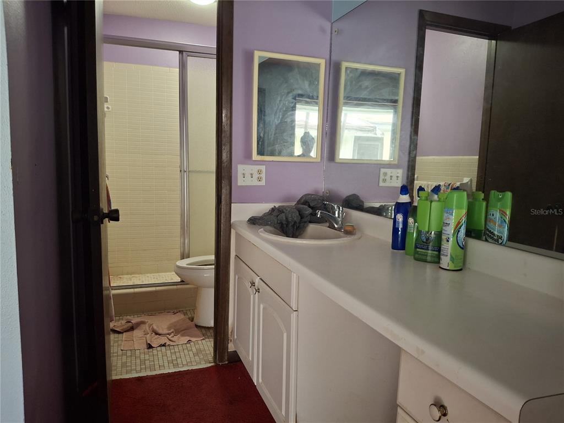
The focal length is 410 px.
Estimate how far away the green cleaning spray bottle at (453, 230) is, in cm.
134.3
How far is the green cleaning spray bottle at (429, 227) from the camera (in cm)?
143.7
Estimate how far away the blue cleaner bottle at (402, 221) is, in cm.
164.4
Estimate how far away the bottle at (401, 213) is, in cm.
164.4
